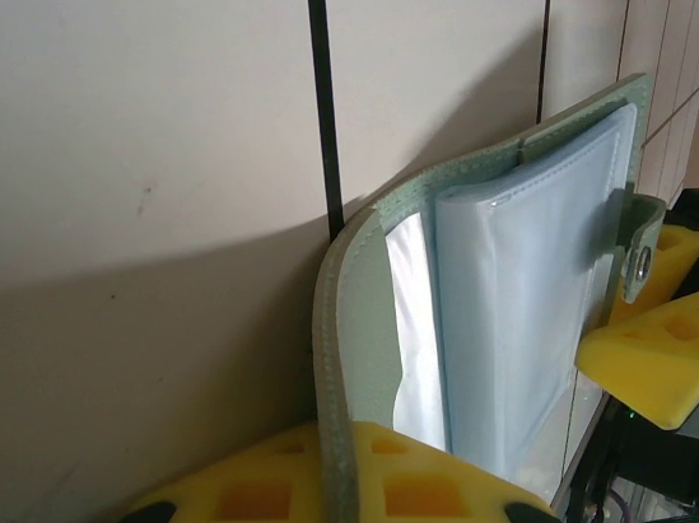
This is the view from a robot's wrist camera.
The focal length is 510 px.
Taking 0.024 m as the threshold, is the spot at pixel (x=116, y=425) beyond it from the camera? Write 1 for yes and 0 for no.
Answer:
1
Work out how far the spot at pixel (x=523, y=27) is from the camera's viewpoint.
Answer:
That's 13.2 cm.
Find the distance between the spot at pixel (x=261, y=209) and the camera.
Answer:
7.2 cm or so.
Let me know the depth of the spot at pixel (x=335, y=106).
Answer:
It's 8.0 cm away.
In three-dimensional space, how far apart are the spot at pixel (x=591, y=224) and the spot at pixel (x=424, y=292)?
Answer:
Roughly 7.7 cm in a straight line.
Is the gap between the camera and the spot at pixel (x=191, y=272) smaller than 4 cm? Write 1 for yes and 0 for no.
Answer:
0
